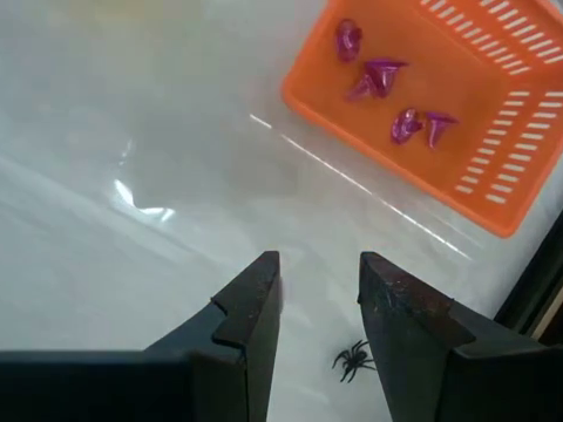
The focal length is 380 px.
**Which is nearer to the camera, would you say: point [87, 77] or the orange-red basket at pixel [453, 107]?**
Point [87, 77].

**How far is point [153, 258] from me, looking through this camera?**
Approximately 23.0cm.

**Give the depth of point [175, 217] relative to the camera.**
Approximately 22.8cm.

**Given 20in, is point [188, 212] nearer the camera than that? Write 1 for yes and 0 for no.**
1

